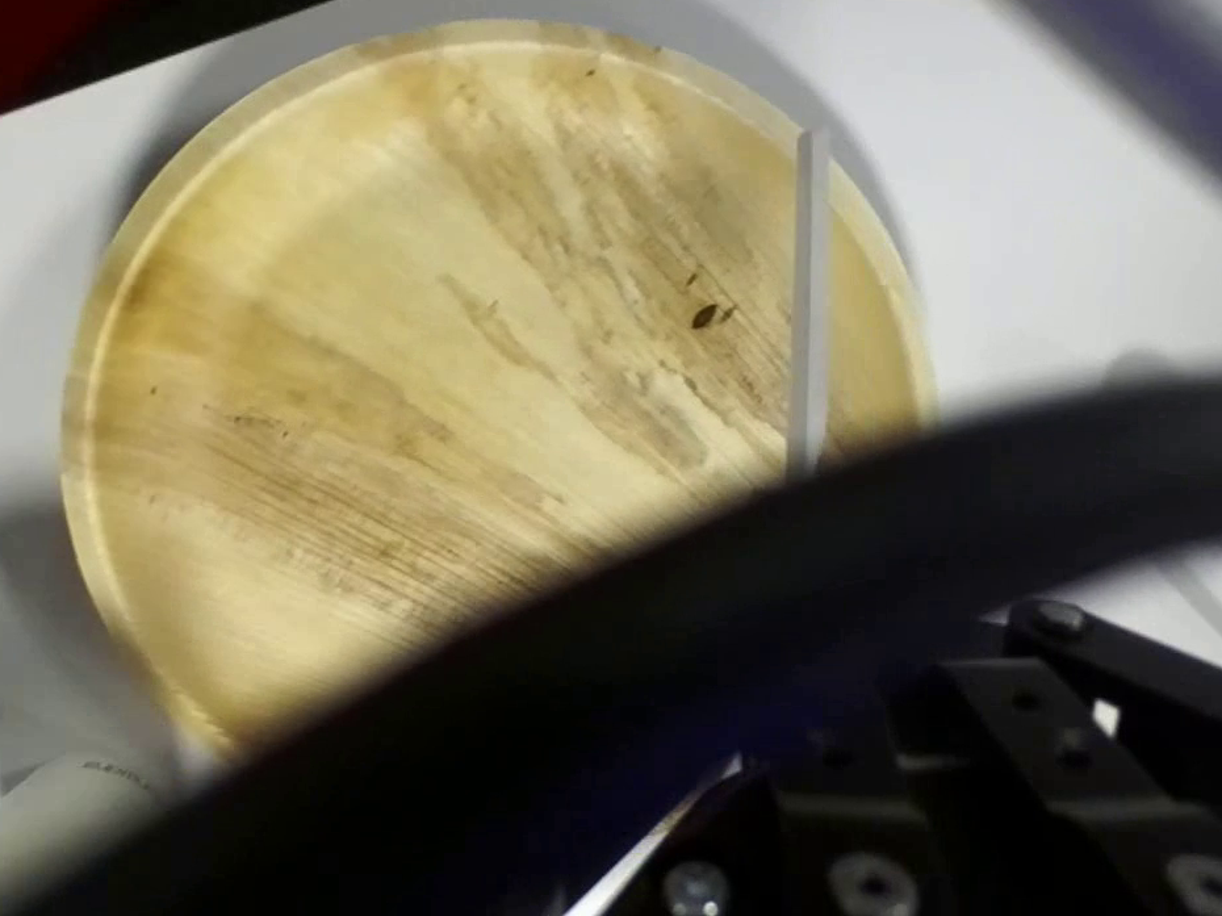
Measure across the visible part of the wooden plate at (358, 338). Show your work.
Actual span ≈ 22.8 cm
Edge pixels: (67, 513), (789, 147)
Apparent span = √((789 - 67)² + (513 - 147)²) = 809 px
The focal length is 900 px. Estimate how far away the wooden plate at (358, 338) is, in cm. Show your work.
Distance from the camera = focal length × actual span / apparent span = 900 × 22.8 / 809 = 25.4 cm
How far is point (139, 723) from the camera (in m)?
0.29
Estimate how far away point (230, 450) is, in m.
0.27
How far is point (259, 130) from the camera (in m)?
0.23
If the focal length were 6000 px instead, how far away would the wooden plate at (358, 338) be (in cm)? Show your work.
Distance from the camera = focal length × actual span / apparent span = 6000 × 22.8 / 809 = 169.1 cm
